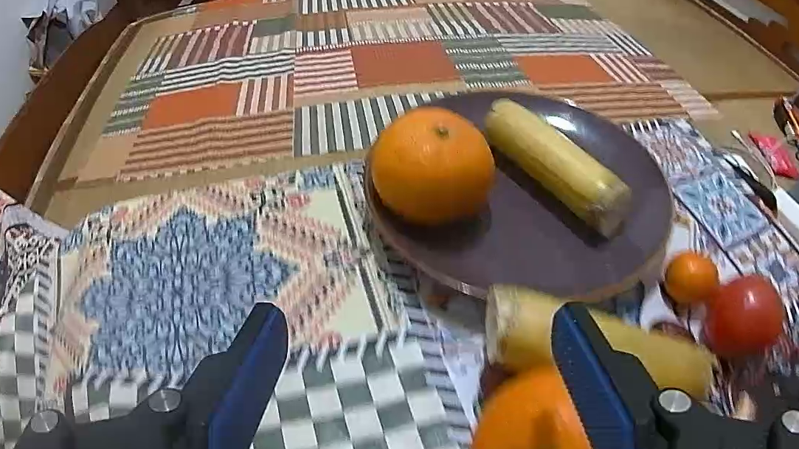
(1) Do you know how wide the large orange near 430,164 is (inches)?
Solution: 2.6 inches
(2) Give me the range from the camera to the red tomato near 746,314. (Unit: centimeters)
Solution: Around 18.1 centimeters.
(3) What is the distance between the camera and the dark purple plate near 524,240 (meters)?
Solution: About 0.257 meters from the camera.
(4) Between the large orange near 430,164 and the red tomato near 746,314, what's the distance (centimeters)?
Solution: Close to 18.4 centimeters.
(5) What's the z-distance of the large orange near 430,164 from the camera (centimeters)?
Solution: I'd estimate 23.0 centimeters.
